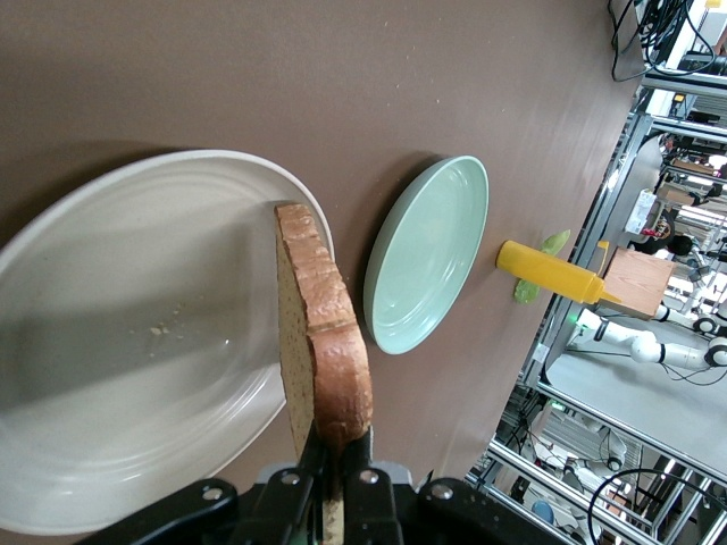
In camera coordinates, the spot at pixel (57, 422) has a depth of 191 millimeters.
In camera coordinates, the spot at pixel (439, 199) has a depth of 415 millimeters.
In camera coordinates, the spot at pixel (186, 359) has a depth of 243 millimeters.
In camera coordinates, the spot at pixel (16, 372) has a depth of 170 millimeters.
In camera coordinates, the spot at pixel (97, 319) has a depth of 191 millimeters.
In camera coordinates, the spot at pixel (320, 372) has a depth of 132 millimeters.
